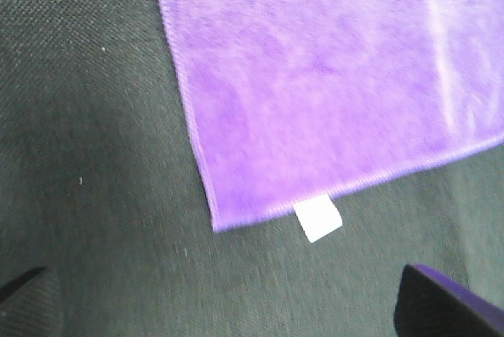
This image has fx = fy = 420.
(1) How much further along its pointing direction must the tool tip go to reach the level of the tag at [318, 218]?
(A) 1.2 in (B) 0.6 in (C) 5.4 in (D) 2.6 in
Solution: C
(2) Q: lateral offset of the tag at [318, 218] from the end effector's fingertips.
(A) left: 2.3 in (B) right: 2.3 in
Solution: B
